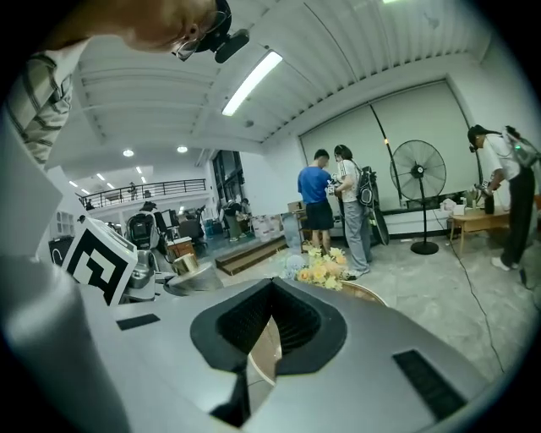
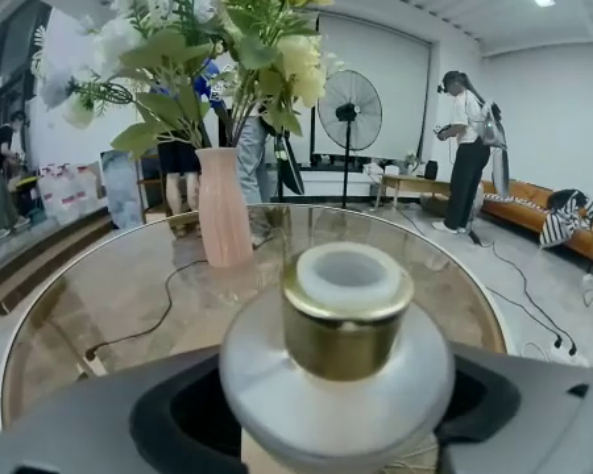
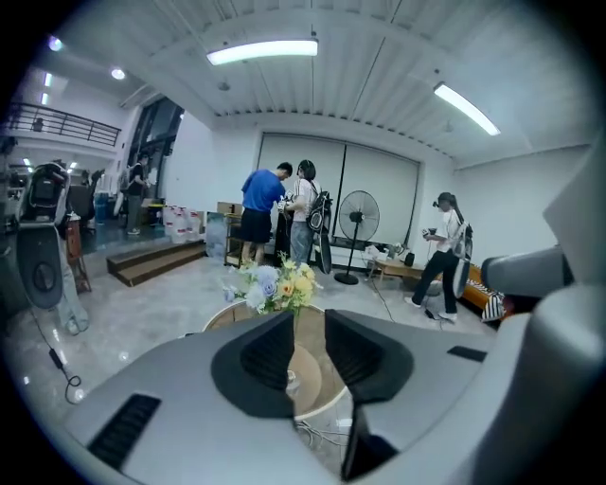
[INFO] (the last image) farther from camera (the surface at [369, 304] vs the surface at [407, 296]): The surface at [407, 296]
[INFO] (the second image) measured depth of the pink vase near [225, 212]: 0.21 meters
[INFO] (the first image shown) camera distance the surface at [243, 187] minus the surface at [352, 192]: 3.56 meters
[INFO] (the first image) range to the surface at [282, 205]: 3.33 meters
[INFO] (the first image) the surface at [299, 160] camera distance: 2.71 meters
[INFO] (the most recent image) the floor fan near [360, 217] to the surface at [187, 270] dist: 2.55 meters
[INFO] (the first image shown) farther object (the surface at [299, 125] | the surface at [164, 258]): The surface at [299, 125]
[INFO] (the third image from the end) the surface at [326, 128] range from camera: 2.28 meters
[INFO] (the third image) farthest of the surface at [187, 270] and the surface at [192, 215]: The surface at [192, 215]
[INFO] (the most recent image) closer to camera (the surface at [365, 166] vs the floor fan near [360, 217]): The floor fan near [360, 217]
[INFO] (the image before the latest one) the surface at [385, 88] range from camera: 2.17 meters
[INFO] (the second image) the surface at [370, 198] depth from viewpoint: 2.56 meters
